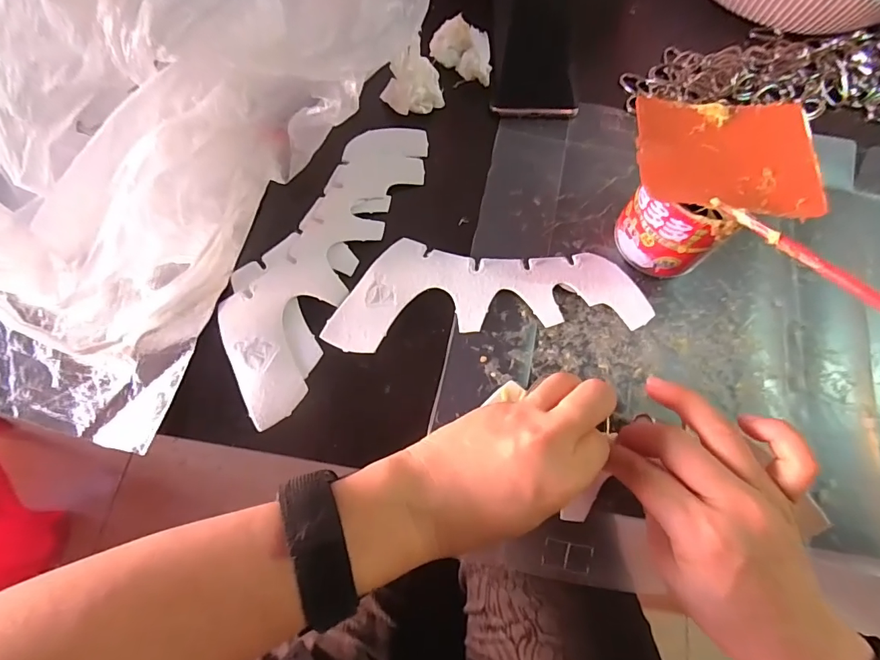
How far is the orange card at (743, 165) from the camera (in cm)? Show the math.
Endpoints: (636, 154), (818, 162)
Physical span ≈ 10.7 cm
Span in the image = √((818 − 636)² + (162 − 154)²) = 182 px
Focal length ≈ 450 px
Depth = focal length × physical span / span in the image = 450 × 10.7 / 182 = 26.5 cm
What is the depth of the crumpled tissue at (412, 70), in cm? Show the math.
Endpoints: (417, 35), (417, 113)
Physical span ≈ 6.1 cm
Span in the image = 113 − 35 = 78 px
Depth = focal length × physical span / span in the image = 450 × 6.1 / 78 = 35.2 cm
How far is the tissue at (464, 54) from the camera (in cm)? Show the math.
Endpoints: (430, 41), (490, 82)
Physical span ≈ 6.0 cm
Span in the image = √((490 − 430)² + (82 − 41)²) = 73 px
Depth = focal length × physical span / span in the image = 450 × 6.0 / 73 = 37.0 cm
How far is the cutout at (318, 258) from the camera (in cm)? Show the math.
Endpoints: (421, 130), (255, 428)
Physical span ≈ 24.2 cm
Span in the image = √((421 − 255)² + (428 − 130)²) = 341 px
Depth = focal length × physical span / span in the image = 450 × 24.2 / 341 = 31.9 cm
